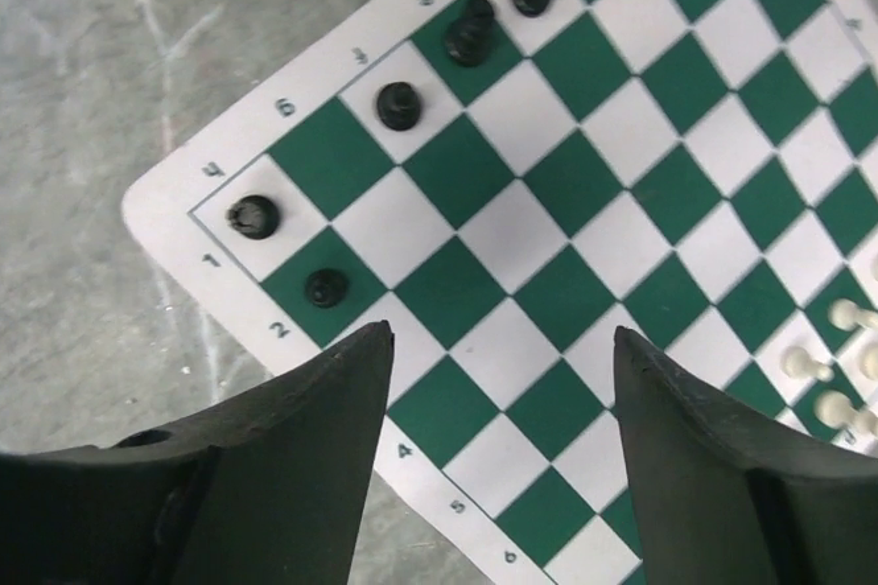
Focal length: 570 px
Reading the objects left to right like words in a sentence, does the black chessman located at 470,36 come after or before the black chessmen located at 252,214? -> after
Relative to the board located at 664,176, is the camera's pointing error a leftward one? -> yes
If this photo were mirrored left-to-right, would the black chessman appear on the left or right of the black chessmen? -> left
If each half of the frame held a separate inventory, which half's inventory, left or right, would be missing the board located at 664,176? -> left
